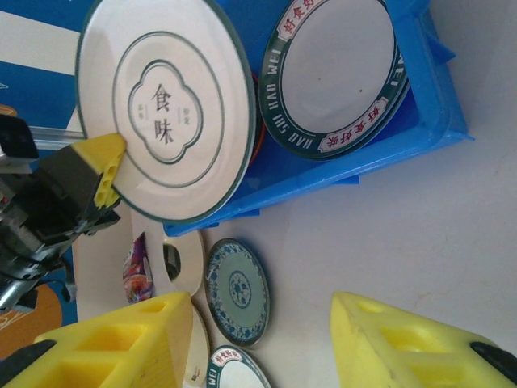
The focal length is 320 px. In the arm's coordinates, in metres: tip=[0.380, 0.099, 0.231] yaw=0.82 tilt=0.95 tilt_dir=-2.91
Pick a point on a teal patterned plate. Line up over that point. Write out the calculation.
Teal patterned plate: at (237, 293)
Spot straight below the gripper: (480, 240)
Gap right in the image ≈ -0.300 m
Gap up in the image ≈ -0.111 m
Image right, in the arm's axes = (cos(yaw), sin(yaw)) = (cos(0.82), sin(0.82)) = (0.682, 0.731)
Image up, in the arm's axes = (-sin(yaw), cos(yaw)) = (-0.731, 0.682)
Move = gap right × image right + gap up × image up = -0.300 × (0.682, 0.731) + (-0.111) × (-0.731, 0.682) = (-0.123, -0.295) m
New position = tip + move = (0.380, 0.099) + (-0.123, -0.295) = (0.257, -0.196) m
Distance to move = √((-0.123)² + (-0.295)²) = 0.320 m
Already lined up (within 0.02 m)? 0.320 ≥ 0.02, so no
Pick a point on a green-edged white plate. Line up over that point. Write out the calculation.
Green-edged white plate: at (232, 369)
Spot straight below the gripper: (480, 240)
Gap right in the image ≈ -0.312 m
Gap up in the image ≈ -0.228 m
Image right, in the arm's axes = (cos(yaw), sin(yaw)) = (cos(0.82), sin(0.82)) = (0.682, 0.731)
Image up, in the arm's axes = (-sin(yaw), cos(yaw)) = (-0.731, 0.682)
Move = gap right × image right + gap up × image up = -0.312 × (0.682, 0.731) + (-0.228) × (-0.731, 0.682) = (-0.046, -0.384) m
New position = tip + move = (0.380, 0.099) + (-0.046, -0.384) = (0.334, -0.285) m
Distance to move = √((-0.046)² + (-0.384)²) = 0.387 m
Already lined up (within 0.02 m)? 0.387 ≥ 0.02, so no
